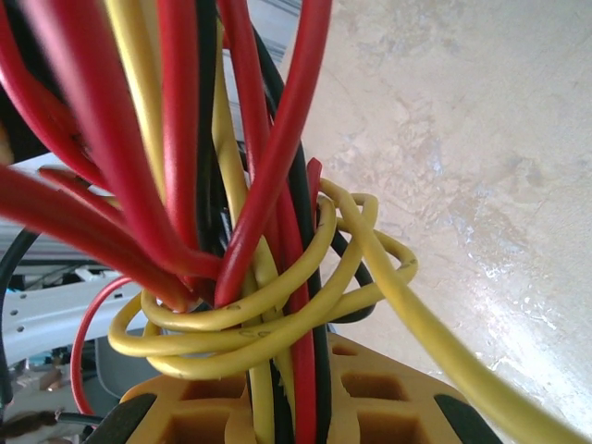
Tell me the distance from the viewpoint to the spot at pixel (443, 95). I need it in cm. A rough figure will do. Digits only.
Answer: 32
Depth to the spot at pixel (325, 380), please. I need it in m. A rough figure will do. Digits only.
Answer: 0.07
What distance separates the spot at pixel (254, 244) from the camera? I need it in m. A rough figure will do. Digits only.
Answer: 0.06
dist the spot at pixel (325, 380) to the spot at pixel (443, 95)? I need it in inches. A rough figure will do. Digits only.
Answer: 13
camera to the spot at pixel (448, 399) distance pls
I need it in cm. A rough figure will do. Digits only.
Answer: 6
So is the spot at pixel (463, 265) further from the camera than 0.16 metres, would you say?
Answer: yes
